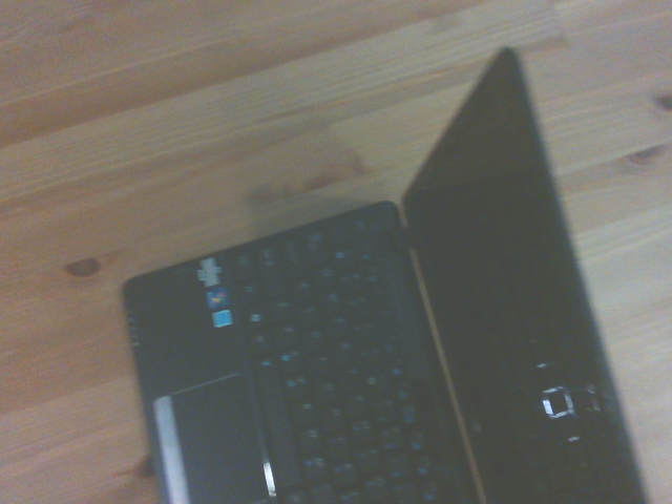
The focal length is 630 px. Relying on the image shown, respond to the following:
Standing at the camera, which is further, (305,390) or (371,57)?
(371,57)

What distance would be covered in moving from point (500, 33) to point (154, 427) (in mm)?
383

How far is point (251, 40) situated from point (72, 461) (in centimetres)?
33.2

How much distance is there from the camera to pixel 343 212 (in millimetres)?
466

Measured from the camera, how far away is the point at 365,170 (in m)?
0.473

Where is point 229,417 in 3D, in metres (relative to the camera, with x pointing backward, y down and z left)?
(-0.414, 0.103, 0.067)

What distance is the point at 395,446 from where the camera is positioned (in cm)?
40.6

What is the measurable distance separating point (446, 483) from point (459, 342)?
0.091 meters

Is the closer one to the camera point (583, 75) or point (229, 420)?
point (229, 420)

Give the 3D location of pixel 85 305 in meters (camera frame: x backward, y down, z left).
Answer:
(-0.453, 0.032, 0.175)

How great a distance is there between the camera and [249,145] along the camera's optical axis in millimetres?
477

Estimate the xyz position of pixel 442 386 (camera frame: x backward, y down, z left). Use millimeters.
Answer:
(-415, 83, -71)

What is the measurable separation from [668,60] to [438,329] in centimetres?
27.9

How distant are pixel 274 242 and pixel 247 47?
0.164m

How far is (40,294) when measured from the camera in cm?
45.5

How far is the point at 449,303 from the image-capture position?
393mm

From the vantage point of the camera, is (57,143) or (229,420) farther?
(57,143)

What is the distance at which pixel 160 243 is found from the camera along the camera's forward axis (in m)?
0.462

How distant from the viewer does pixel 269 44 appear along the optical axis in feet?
1.617

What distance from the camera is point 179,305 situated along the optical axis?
43.1cm

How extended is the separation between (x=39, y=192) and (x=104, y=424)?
17.6 centimetres
